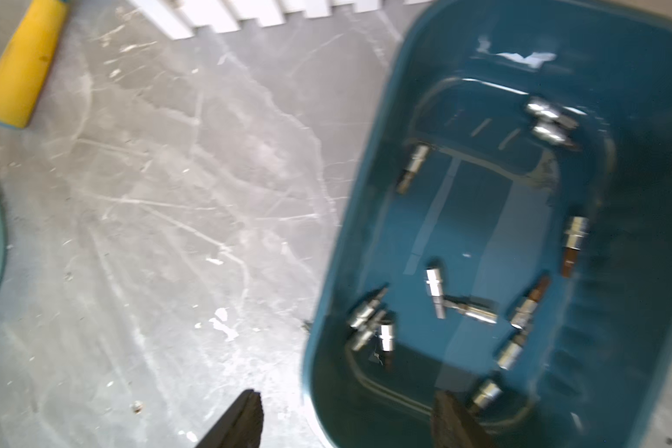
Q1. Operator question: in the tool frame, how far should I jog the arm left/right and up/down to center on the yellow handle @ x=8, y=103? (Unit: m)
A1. Left 0.258 m and up 0.074 m.

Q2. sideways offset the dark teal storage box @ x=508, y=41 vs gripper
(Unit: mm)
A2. Right 93 mm.

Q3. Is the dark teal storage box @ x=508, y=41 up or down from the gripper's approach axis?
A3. Up.

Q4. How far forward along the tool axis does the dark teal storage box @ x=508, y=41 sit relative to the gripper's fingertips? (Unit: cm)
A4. Approximately 13.4 cm.

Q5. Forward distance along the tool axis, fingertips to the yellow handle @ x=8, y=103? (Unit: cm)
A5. Approximately 17.9 cm.

